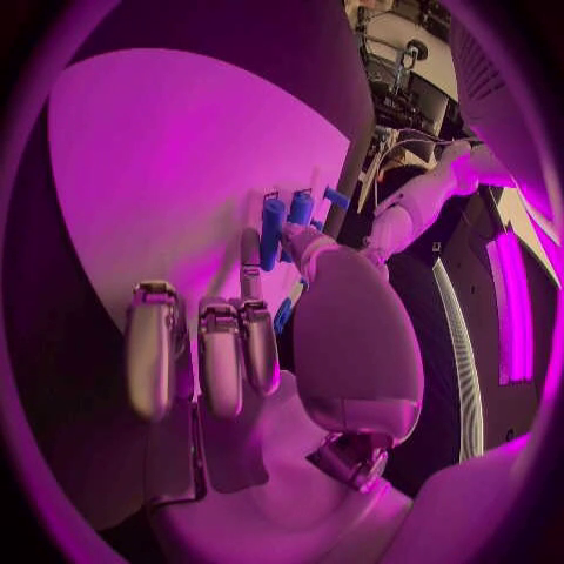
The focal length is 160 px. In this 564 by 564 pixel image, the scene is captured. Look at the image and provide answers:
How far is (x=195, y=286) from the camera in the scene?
109 mm

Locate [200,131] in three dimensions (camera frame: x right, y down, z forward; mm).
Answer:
(-39, -60, 61)

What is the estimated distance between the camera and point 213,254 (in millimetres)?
111

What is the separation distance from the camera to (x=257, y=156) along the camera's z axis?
102 mm

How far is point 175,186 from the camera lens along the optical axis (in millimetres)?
65

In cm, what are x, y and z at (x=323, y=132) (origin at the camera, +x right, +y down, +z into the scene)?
(5.7, -15.0, 16.1)

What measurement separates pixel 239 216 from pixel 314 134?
0.397 feet

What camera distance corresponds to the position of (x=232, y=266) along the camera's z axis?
138 mm

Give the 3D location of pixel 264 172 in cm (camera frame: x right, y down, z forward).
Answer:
(-1.1, -7.1, 11.7)

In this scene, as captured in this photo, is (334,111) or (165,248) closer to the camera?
(165,248)

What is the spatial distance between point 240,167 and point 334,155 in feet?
0.673

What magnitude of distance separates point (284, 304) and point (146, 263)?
30.4cm

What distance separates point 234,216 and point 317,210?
195mm

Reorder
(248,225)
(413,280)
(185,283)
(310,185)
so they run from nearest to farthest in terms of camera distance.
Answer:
(185,283) → (248,225) → (310,185) → (413,280)

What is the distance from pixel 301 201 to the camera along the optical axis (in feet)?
0.450

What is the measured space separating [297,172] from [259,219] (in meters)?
0.066

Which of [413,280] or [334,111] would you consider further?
[413,280]

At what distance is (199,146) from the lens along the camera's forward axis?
6.5 cm

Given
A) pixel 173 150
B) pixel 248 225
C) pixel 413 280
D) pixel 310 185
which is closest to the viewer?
pixel 173 150

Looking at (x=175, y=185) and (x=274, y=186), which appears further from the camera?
(x=274, y=186)

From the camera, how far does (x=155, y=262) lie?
7.3 cm

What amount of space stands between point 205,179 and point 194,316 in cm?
8.6

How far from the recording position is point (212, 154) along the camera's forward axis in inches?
2.88
